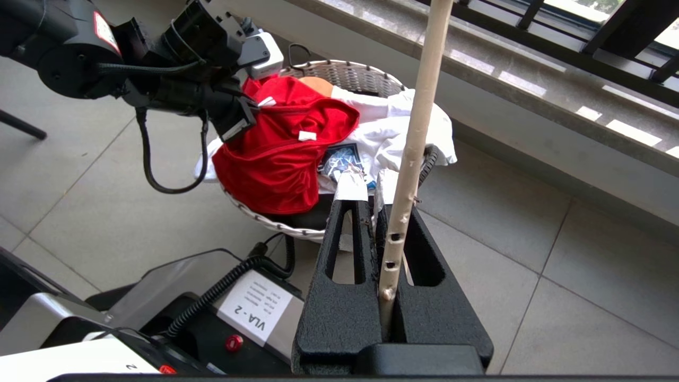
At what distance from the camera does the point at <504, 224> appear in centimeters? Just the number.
87.8
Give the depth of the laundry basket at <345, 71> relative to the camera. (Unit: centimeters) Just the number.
67.6
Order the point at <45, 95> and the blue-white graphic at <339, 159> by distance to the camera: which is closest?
blue-white graphic at <339, 159>
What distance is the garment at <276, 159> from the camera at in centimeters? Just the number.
52.7
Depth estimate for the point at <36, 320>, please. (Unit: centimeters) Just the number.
50.6
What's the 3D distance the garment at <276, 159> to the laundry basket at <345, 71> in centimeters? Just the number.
26.0
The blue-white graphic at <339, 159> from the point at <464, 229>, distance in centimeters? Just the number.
45.4
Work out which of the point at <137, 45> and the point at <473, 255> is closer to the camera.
point at <137, 45>
